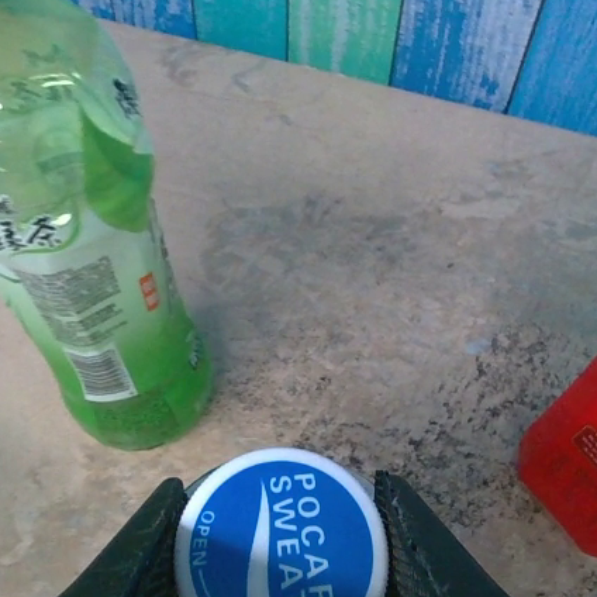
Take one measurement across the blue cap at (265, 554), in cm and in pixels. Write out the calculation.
Physical size ≈ 2.9 cm
Edges: (176, 554), (386, 554)
Apparent size = 386 - 176 = 210 px
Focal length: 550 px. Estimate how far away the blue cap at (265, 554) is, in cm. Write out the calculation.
Distance from the camera = focal length · physical size / apparent size = 550 · 2.9 / 210 = 7.6 cm
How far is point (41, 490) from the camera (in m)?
0.251
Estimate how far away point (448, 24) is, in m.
0.400
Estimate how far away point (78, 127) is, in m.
0.135
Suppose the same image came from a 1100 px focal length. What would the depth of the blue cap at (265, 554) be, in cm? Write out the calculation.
Distance from the camera = focal length · physical size / apparent size = 1100 · 2.9 / 210 = 15.2 cm
